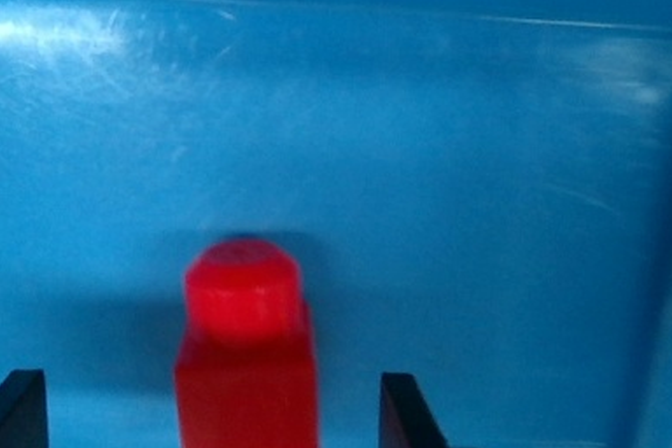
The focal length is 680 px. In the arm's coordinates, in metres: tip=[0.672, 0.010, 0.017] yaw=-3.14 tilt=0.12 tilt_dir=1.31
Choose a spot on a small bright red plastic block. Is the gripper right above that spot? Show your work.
Small bright red plastic block: at (245, 387)
Spot straight below the gripper: (211, 423)
Offset right in the image: about 0.009 m
Offset up in the image: about 0.017 m
Image right, in the arm's axes = (cos(yaw), sin(yaw)) = (cos(-3.14), sin(-3.14)) = (-1.000, -0.002)
Image up, in the arm's axes = (-sin(yaw), cos(yaw)) = (0.002, -1.000)
Move = offset right * image right + offset up * image up = 0.009 * (-1.000, -0.002) + 0.017 * (0.002, -1.000) = (-0.009, -0.017) m
Goal = tip + move = (0.672, 0.010) + (-0.009, -0.017) = (0.663, -0.007) m
Distance to move = sqrt((-0.009)^2 + (-0.017)^2) = 0.019 m
Lined up (within 0.02 m)? 0.019 < 0.02, so yes
